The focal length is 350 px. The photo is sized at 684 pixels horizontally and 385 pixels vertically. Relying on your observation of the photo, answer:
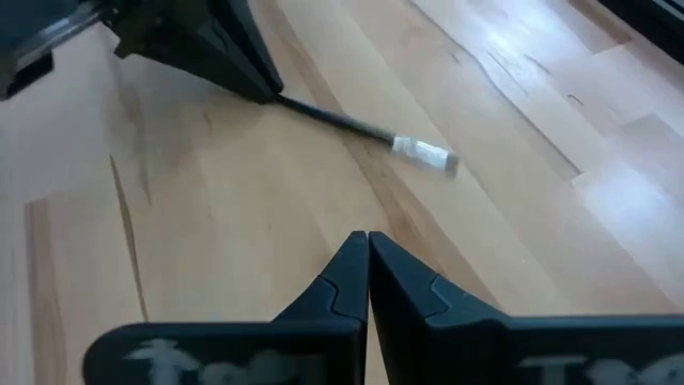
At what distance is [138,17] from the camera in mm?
167

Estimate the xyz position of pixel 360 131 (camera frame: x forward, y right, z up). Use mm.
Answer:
(202, 12, 34)

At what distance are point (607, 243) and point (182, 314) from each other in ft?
0.679

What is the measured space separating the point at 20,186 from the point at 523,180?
0.267 metres

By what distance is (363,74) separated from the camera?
0.224 metres

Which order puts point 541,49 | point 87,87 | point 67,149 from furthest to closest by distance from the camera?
point 541,49
point 87,87
point 67,149

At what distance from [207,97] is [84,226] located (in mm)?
96

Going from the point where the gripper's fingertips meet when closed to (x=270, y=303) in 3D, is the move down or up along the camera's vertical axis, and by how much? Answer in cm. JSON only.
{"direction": "down", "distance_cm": 3.3}

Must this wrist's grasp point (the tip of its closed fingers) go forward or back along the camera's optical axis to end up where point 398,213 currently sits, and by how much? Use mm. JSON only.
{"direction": "forward", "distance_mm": 69}

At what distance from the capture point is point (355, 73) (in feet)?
0.737

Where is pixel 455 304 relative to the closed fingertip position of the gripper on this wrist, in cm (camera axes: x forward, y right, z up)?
(-4.6, 1.0, -0.2)

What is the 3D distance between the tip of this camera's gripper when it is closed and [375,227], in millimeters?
66

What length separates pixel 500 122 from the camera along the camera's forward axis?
0.208 m

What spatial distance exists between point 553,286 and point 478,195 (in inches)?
2.16

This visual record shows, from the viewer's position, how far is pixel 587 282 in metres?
0.163

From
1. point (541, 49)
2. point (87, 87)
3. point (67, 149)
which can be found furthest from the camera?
point (541, 49)

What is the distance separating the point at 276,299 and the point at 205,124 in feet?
0.363

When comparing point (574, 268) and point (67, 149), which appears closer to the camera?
point (574, 268)

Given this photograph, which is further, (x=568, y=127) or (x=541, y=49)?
(x=541, y=49)

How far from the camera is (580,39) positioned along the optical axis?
0.246 metres

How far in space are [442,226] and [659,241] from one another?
11.0 cm

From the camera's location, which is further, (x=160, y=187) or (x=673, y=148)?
(x=673, y=148)

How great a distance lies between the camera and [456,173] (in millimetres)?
190

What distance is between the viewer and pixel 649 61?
0.236m

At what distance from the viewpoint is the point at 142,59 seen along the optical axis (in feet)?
0.744

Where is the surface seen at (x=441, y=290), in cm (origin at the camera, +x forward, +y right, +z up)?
(6.8, 2.0, -2.0)

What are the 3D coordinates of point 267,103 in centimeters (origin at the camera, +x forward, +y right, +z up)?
(21.1, -4.4, 5.2)
